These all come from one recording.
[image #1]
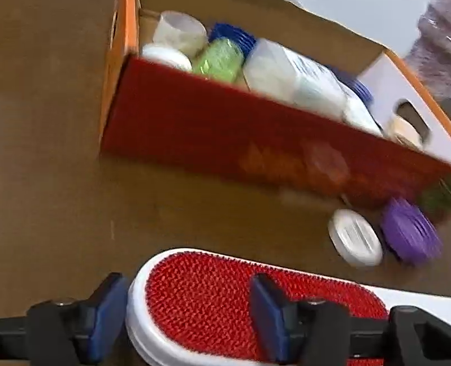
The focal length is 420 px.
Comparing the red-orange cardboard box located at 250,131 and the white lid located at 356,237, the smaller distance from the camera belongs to the red-orange cardboard box.
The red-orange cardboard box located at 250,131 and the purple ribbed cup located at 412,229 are 16 centimeters apart.
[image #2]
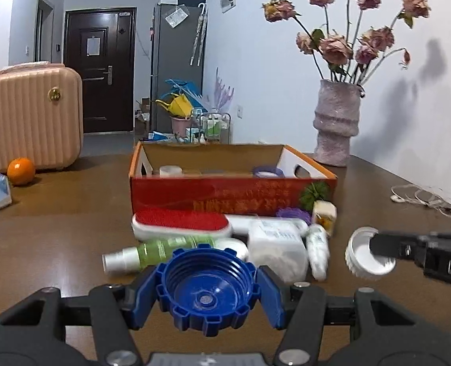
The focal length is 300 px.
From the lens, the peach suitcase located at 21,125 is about 53 centimeters away.
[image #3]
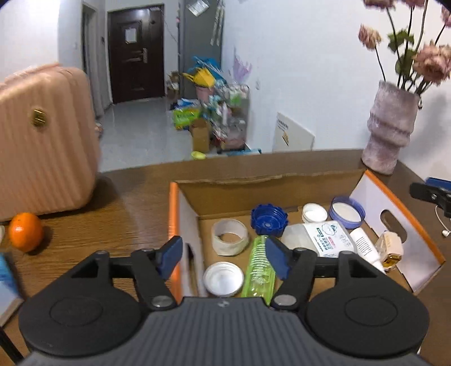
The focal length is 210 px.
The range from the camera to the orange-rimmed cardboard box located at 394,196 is 26 centimeters.
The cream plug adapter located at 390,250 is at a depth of 21 centimeters.
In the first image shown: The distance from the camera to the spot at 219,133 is 25 centimeters.
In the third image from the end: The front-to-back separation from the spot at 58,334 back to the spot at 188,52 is 29 centimeters.
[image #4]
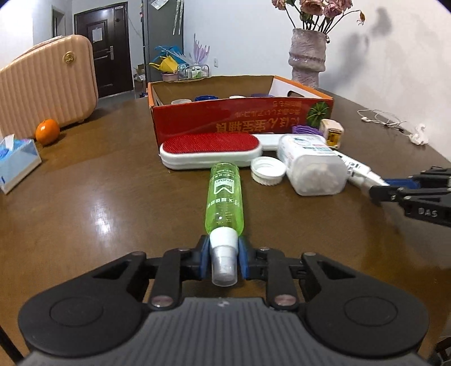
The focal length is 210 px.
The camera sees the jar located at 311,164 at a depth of 21 centimeters.
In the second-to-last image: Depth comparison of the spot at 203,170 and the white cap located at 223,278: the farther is the spot at 203,170.
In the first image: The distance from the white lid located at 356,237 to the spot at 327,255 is 3 centimeters.
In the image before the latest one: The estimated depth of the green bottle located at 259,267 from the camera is 22 centimeters.
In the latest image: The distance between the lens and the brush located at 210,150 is 25 centimeters.
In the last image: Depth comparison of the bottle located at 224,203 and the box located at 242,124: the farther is the box.
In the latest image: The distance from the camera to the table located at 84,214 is 20 centimeters.
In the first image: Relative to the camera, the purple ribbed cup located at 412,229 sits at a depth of 31 centimeters.
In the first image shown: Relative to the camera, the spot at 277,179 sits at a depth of 29 centimeters.
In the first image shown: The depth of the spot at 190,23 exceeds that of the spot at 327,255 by 11 centimeters.
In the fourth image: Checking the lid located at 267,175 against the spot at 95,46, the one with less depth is the lid located at 267,175.
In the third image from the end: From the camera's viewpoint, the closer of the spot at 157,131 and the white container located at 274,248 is the white container located at 274,248.
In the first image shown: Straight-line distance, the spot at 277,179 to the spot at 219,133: 6 centimeters.
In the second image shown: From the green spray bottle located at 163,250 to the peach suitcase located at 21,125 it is 49 centimeters.
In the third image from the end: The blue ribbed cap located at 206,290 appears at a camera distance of 14 centimeters.
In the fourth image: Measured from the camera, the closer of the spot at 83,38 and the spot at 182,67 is the spot at 83,38.
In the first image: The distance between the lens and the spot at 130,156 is 25 centimeters.
